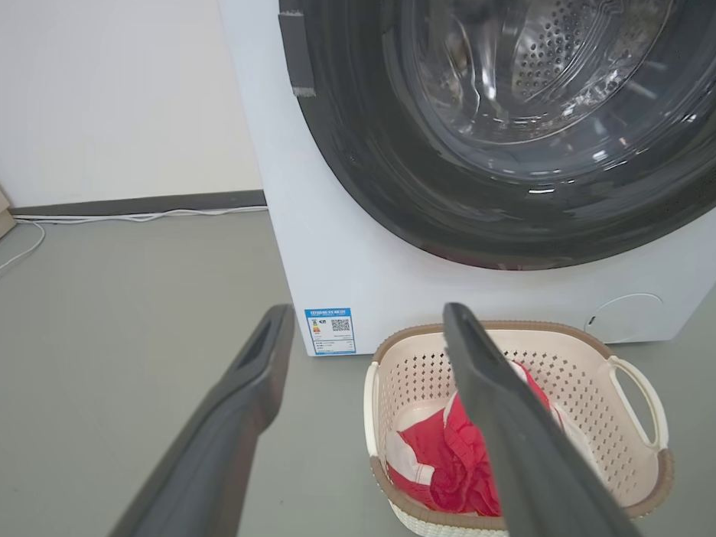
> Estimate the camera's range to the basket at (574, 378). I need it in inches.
around 18.6 inches
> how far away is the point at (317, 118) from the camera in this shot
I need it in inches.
around 13.8 inches
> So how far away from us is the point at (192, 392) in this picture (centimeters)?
around 61.6 centimeters
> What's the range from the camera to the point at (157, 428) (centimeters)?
around 56.9 centimeters
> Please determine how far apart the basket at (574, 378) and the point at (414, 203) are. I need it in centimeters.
around 32.2 centimeters
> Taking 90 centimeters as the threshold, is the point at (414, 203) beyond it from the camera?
nope
